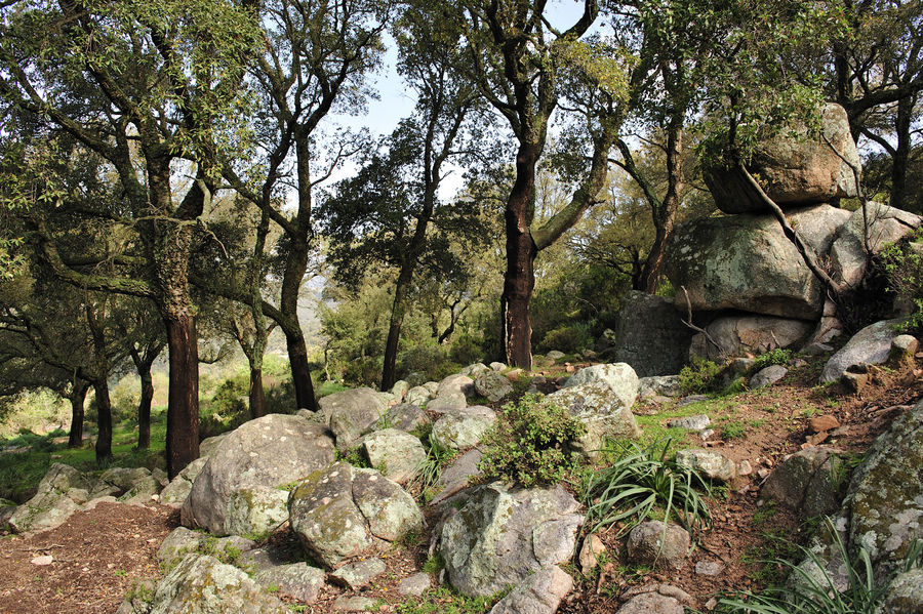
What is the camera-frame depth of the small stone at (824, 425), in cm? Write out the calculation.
Opposite edges: (808, 427), (839, 422)
Physical span parallel to the image plane ≈ 35.2 cm
Span in the image = √((839 - 808)² + (427 - 422)²) = 31 px
Focal length ≈ 560 px
Distance = focal length × physical span / span in the image = 560 × 35.2 / 31 = 635.9 cm
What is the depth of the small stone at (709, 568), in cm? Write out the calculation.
Opposite edges: (695, 566), (722, 569)
Physical span parallel to the image plane ≈ 23.8 cm
Span in the image = √((722 - 695)² + (569 - 566)²) = 27 px
Distance = focal length × physical span / span in the image = 560 × 23.8 / 27 = 493.6 cm
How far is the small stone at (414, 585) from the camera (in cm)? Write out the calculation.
Opposite edges: (399, 584), (431, 584)
Physical span parallel to the image plane ≈ 34.2 cm
Span in the image = 431 - 399 = 32 px
Distance = focal length × physical span / span in the image = 560 × 34.2 / 32 = 598.5 cm
